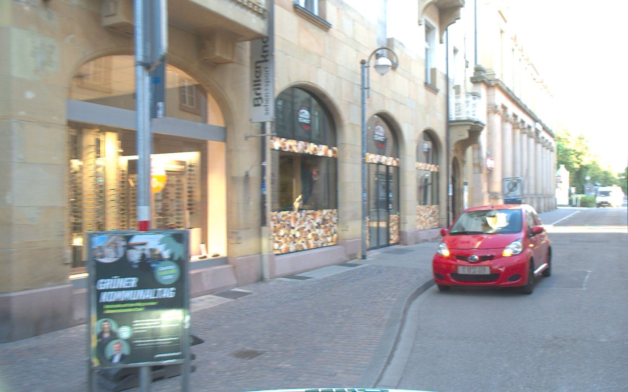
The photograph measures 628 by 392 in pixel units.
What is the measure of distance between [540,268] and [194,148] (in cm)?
651

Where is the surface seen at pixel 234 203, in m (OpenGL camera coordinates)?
(-1.44, -0.17, -8.93)

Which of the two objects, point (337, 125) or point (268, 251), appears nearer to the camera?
point (268, 251)

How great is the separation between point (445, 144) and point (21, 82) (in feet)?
53.0

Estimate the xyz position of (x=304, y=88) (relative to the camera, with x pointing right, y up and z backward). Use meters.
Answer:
(-0.31, 2.09, -11.06)

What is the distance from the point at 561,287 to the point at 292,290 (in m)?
4.71

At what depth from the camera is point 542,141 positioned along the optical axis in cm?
4401

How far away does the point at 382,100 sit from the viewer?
14357 mm

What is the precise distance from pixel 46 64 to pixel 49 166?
1.09 metres

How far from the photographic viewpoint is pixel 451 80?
67.3 ft

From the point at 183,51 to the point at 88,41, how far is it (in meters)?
1.66

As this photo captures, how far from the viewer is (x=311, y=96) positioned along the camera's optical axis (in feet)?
38.4

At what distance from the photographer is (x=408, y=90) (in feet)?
53.0

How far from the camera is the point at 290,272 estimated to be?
33.4 feet

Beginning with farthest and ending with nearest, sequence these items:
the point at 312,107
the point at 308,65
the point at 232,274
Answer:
the point at 312,107
the point at 308,65
the point at 232,274

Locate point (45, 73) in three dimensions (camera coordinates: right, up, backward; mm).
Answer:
(-3053, 1268, -5891)

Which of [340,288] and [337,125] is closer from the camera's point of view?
[340,288]

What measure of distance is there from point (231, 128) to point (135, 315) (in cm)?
562

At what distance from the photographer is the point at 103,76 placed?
882cm

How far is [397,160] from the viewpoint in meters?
15.9

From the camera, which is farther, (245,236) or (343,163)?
(343,163)

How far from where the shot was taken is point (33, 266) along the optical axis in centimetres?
572

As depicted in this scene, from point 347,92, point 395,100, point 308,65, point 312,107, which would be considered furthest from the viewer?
point 395,100
